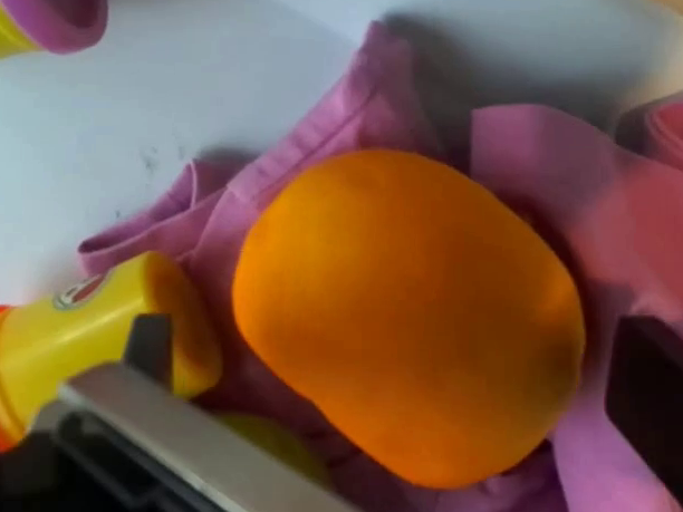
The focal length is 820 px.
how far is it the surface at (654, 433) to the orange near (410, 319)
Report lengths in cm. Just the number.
4.8
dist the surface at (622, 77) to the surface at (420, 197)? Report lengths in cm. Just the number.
8.2
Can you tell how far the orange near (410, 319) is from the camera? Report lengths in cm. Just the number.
15.0
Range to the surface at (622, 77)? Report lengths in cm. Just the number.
21.0
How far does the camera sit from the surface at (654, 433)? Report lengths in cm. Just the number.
15.5
